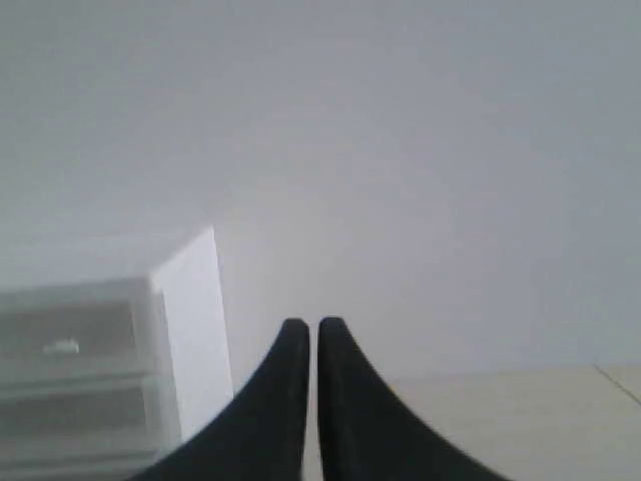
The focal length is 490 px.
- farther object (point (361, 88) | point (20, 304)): point (361, 88)
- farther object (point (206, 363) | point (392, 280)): point (392, 280)
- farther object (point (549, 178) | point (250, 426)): point (549, 178)
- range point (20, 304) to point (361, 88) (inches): 18
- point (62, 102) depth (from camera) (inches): 25
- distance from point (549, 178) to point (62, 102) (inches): 25
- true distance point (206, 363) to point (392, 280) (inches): 11
